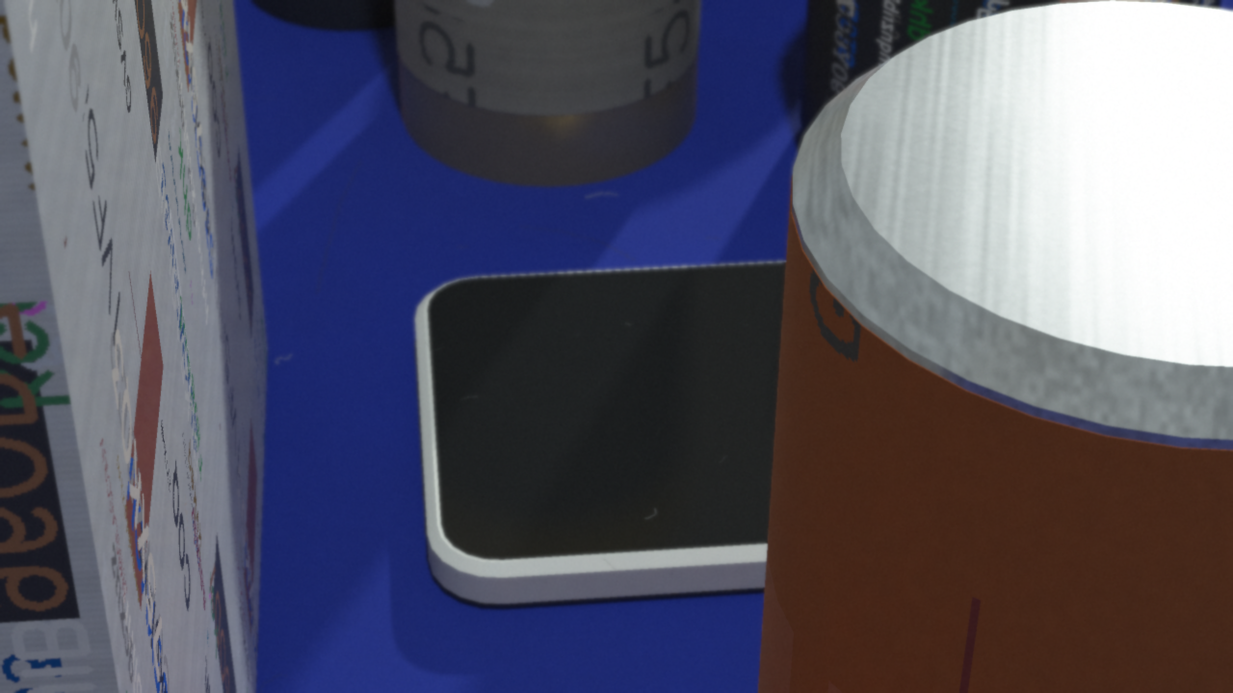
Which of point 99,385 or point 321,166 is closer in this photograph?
point 99,385

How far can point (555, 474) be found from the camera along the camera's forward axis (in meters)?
0.34

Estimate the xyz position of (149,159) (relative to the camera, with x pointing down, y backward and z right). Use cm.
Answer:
(-1.8, -22.2, -4.4)

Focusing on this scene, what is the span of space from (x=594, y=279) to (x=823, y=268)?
189mm

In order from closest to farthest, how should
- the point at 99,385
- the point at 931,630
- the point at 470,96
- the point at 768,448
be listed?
the point at 99,385
the point at 931,630
the point at 768,448
the point at 470,96

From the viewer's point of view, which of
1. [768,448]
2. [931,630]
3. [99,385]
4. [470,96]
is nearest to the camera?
[99,385]

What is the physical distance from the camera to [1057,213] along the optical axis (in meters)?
0.20

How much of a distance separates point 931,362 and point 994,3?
0.656 feet

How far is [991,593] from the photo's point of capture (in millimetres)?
195

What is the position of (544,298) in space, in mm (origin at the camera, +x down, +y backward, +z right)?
(-8, -380, -12)

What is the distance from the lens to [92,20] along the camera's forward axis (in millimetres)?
186

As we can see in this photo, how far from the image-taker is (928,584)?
199 mm

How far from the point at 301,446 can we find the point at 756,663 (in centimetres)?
8.3

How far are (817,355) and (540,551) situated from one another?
0.447ft

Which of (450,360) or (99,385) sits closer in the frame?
(99,385)

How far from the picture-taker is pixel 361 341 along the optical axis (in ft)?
1.26

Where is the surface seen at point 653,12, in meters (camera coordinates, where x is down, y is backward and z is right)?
(-0.058, -0.409, 0.006)

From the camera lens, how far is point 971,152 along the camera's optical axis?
8.02 inches

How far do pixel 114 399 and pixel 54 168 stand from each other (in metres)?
0.03

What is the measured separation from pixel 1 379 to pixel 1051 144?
9.3 centimetres

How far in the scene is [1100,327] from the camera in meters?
0.18

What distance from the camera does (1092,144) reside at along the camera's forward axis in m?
0.20
